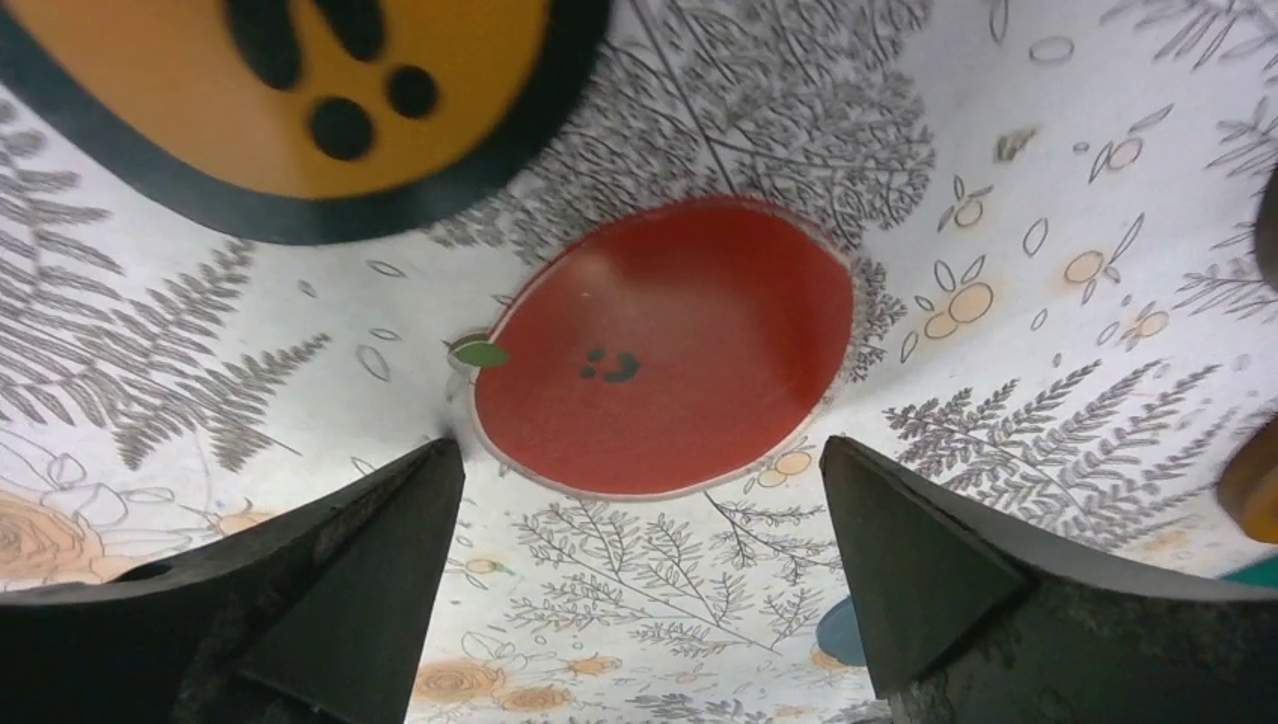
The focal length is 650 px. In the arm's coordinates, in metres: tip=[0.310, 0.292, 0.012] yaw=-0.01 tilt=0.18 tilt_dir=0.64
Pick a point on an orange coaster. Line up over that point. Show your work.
Orange coaster: pixel (672, 335)
Spot straight below the gripper: (637, 428)
Offset right in the picture ≈ 0.008 m
Offset up in the picture ≈ 0.028 m
Picture right, in the arm's axes = (cos(yaw), sin(yaw)) = (cos(-0.01), sin(-0.01)) = (1.000, -0.010)
Picture up, in the arm's axes = (-sin(yaw), cos(yaw)) = (0.010, 1.000)
Move = offset right · picture right + offset up · picture up = 0.008 · (1.000, -0.010) + 0.028 · (0.010, 1.000) = (0.008, 0.028) m
New position = tip + move = (0.310, 0.292) + (0.008, 0.028) = (0.318, 0.320) m
Length of the move = √(0.008² + 0.028²) = 0.029 m
Lined up to begin with (within 0.02 m)? 0.029 ≥ 0.02, so no
